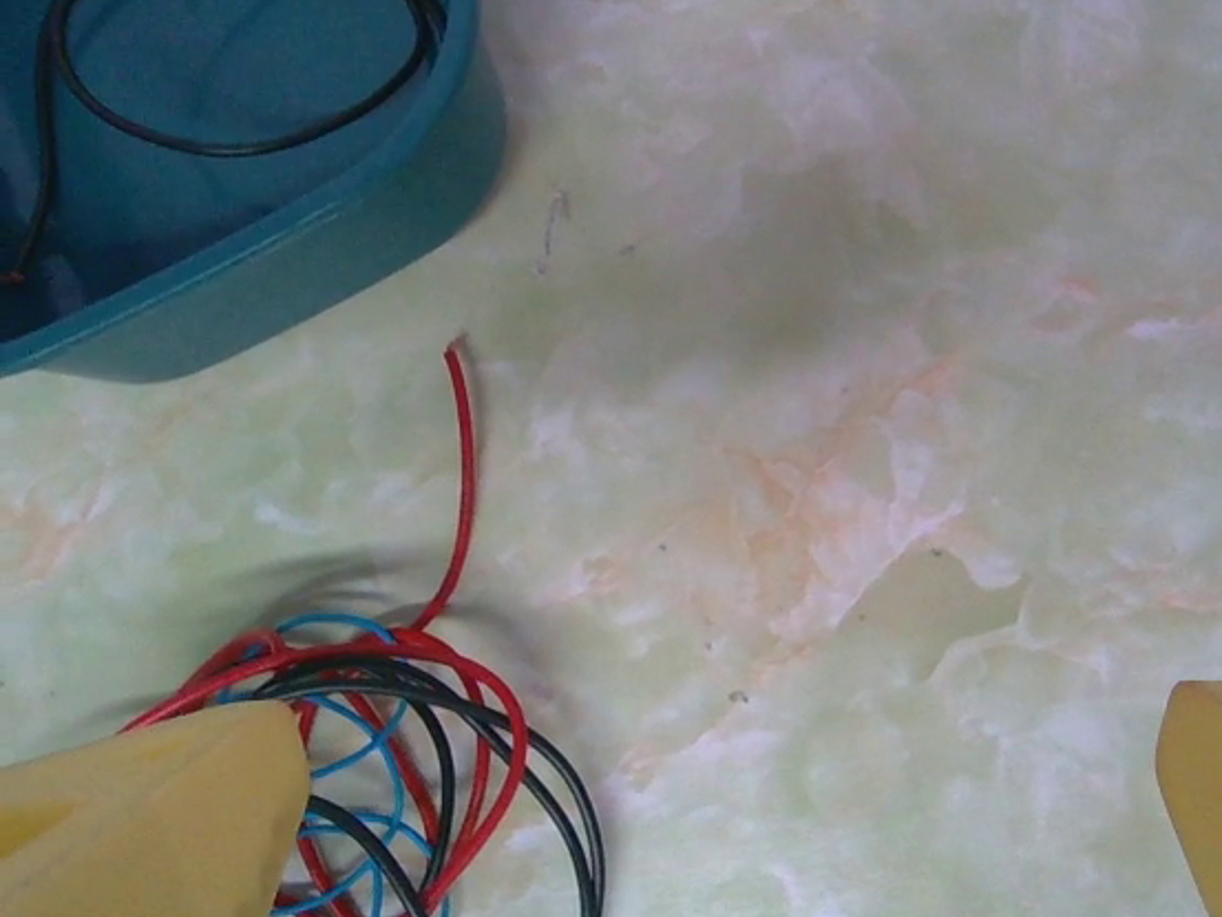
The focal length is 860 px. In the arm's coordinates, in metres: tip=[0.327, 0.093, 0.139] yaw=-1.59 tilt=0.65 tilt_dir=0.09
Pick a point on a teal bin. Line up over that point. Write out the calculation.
Teal bin: at (228, 32)
Where the gripper would land: (772, 647)
Gap right in the image ≈ -0.157 m
Gap up in the image ≈ 0.182 m
Image right, in the arm's axes = (cos(yaw), sin(yaw)) = (cos(-1.59), sin(-1.59)) = (-0.019, -1.000)
Image up, in the arm's axes = (-sin(yaw), cos(yaw)) = (1.000, -0.019)
Move = gap right × image right + gap up × image up = -0.157 × (-0.019, -1.000) + 0.182 × (1.000, -0.019) = (0.185, 0.154) m
New position = tip + move = (0.327, 0.093) + (0.185, 0.154) = (0.512, 0.247) m
Distance to move = √(0.185² + 0.154²) = 0.241 m
Already lined up (within 0.02 m)? 0.241 ≥ 0.02, so no
